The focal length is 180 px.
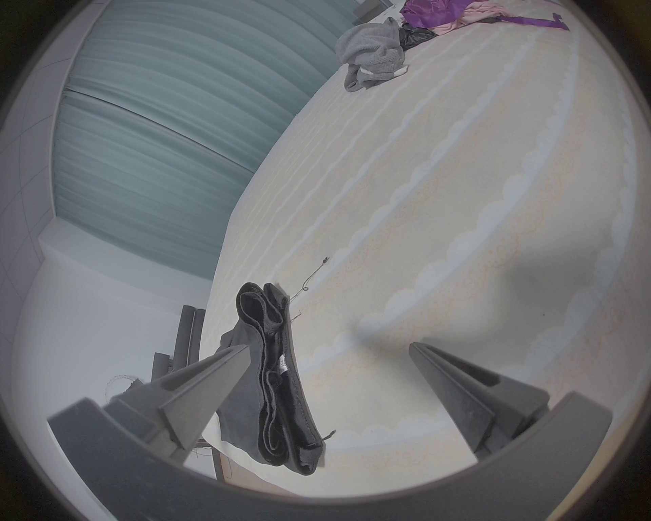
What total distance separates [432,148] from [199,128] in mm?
1643

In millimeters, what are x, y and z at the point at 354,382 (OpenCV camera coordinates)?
(22, 92, 116)

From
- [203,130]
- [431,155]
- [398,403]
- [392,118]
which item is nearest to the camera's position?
[398,403]

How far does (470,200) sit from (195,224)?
208.8cm

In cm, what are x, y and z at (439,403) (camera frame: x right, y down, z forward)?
(6.4, 8.0, 7.1)

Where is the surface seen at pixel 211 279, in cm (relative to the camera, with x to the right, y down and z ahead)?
(-158.9, 25.9, 218.6)

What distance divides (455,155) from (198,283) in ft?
8.634

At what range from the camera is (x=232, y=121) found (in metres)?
1.022

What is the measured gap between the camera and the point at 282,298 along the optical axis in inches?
8.42

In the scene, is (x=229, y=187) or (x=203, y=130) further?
(x=229, y=187)

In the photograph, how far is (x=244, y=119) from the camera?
40.95 inches

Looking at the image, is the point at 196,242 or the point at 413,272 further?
the point at 196,242

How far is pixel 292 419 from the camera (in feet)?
0.435

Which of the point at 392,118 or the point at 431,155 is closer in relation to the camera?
the point at 431,155

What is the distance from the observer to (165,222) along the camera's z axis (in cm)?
141.4

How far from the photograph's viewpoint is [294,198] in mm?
325

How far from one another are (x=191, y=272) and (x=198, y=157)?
1534 mm

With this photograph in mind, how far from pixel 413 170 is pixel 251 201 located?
727 mm

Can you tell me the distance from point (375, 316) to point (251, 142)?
5.193 feet

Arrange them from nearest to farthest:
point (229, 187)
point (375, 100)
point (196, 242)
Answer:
point (375, 100) < point (229, 187) < point (196, 242)

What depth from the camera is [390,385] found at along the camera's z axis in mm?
96

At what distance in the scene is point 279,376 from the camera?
16.3 centimetres

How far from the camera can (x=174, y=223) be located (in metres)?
1.457
